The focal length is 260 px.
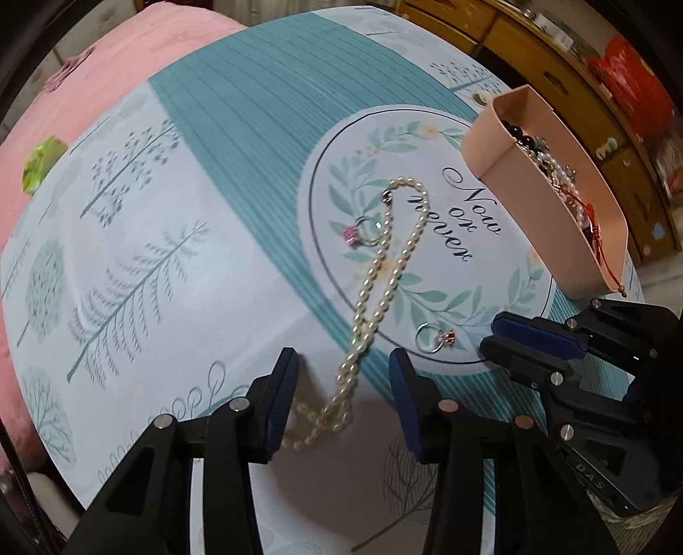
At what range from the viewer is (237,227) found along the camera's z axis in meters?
0.138

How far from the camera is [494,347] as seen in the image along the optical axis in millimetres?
122

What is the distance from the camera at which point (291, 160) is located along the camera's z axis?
150 millimetres

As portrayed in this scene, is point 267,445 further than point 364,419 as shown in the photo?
No

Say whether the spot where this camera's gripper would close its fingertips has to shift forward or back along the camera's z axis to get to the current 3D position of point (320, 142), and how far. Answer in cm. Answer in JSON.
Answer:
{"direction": "forward", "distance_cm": 2.4}

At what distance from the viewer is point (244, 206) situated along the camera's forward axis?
0.141 meters

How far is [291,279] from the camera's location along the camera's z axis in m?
0.136

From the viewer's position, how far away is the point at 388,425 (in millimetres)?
127

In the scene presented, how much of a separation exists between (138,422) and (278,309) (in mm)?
118

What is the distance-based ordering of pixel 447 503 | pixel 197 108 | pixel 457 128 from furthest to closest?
pixel 457 128 → pixel 197 108 → pixel 447 503

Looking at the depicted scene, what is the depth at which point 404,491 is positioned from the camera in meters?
0.120

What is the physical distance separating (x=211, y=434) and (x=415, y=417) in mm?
63

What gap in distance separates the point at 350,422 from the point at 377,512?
68 mm

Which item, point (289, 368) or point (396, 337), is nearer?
point (289, 368)

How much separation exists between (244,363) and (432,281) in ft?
0.369

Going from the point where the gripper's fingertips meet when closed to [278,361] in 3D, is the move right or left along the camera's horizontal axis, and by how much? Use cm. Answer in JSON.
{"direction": "left", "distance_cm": 2.7}

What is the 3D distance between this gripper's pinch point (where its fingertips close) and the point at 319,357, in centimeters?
1.0

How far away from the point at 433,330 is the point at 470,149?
13.5cm

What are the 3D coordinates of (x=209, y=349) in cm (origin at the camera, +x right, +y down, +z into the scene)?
(-6.9, 3.1, 12.4)

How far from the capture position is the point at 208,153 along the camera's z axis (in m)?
0.145

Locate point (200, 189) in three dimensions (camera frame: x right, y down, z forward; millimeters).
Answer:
(-87, -63, 140)

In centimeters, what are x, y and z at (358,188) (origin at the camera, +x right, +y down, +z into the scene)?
(1.1, -6.1, 15.1)

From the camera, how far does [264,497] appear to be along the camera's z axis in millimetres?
111

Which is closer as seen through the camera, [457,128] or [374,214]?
[374,214]

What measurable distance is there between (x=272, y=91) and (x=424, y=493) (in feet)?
1.007

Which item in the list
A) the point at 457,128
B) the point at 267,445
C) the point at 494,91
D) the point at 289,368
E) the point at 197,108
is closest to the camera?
the point at 267,445

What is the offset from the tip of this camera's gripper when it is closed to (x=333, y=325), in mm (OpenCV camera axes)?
(-3, -17, 4)
